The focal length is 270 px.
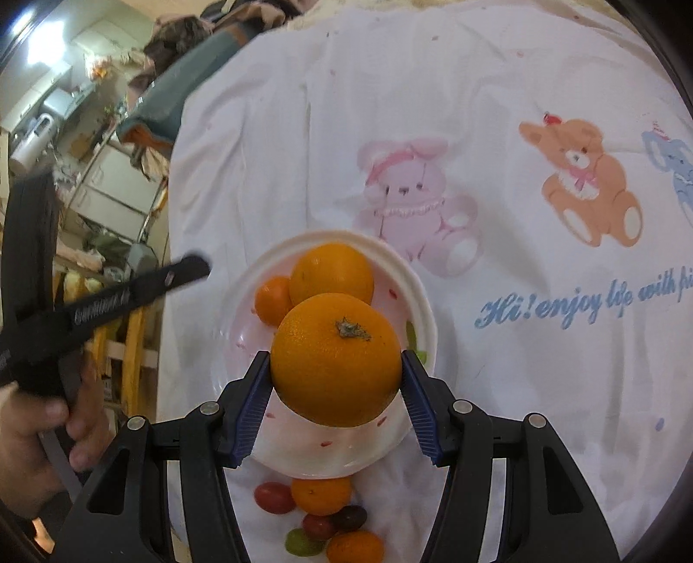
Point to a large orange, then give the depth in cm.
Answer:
[335, 359], 9.6 cm

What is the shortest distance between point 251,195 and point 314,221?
0.357 feet

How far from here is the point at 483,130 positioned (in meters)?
0.182

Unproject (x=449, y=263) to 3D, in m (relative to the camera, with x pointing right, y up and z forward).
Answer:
(0.080, 0.018, 0.177)

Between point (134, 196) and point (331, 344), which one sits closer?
point (331, 344)

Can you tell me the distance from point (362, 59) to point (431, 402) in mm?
427

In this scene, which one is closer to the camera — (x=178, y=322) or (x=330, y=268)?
(x=330, y=268)

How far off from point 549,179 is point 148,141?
0.539m

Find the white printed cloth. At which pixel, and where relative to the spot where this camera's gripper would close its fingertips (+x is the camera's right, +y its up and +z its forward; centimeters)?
[519,129], offset (16.2, 17.7, 3.4)

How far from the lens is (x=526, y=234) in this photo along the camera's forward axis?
14.5cm

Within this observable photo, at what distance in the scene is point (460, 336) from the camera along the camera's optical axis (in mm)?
156

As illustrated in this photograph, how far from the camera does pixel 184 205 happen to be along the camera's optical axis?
35.3cm

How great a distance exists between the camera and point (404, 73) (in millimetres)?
248

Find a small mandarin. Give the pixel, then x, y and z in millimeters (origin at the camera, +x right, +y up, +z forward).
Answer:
(272, 300), at (-50, -10, 205)

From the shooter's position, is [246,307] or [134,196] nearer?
[246,307]

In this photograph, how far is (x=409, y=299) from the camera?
0.576 ft

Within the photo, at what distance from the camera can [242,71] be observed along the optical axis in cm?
36.5

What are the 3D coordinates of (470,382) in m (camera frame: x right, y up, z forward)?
(0.082, -0.057, 0.142)

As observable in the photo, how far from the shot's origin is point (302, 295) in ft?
0.602

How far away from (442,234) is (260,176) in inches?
9.02
